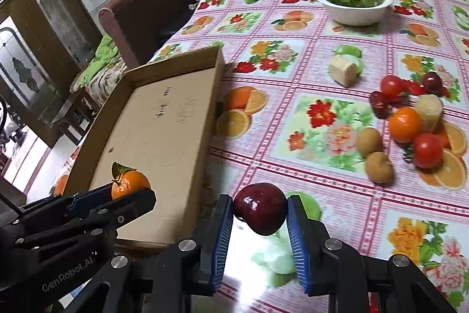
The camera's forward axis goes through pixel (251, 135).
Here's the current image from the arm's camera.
Operator: how far is the dark red plum from the camera along each axis (x right, y down, z forward)? give three numbers in millimetres.
Robot: [1, 35, 110]
Operator: How is the pale cut chunk positioned relative to the camera? Give its x, y, z in millimetres, where the axes are x right, y down, z forward.
Robot: [169, -34, 178]
